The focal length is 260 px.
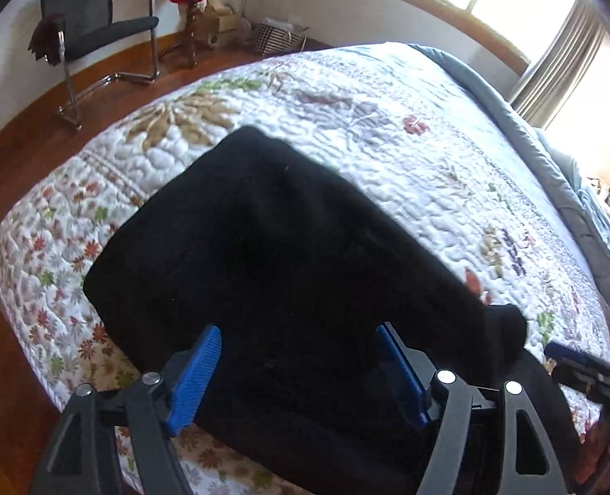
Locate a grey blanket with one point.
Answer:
(527, 133)

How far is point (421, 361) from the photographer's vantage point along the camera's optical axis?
0.082 meters

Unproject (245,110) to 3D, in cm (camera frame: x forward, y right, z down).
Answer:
(24.7, -6.4, -15.1)

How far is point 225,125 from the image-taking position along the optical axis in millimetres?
220

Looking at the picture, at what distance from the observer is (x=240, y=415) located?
0.348 ft

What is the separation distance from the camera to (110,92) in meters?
0.939

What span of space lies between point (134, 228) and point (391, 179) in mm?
242

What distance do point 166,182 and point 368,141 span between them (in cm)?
22.9

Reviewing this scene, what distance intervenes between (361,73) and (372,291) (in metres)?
0.520

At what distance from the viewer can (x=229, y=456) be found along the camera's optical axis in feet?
0.329

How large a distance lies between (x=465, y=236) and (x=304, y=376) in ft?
0.773

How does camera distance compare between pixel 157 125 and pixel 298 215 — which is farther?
pixel 157 125

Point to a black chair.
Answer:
(102, 29)

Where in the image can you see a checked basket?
(277, 37)

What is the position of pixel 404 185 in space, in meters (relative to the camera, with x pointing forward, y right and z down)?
(0.258, 0.108, -0.068)

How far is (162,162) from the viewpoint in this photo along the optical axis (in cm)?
17.6

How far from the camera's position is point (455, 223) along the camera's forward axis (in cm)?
25.4

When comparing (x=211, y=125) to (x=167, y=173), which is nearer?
(x=167, y=173)

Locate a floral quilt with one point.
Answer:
(381, 120)

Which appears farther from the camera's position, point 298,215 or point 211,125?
point 211,125

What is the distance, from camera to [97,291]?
0.115 meters
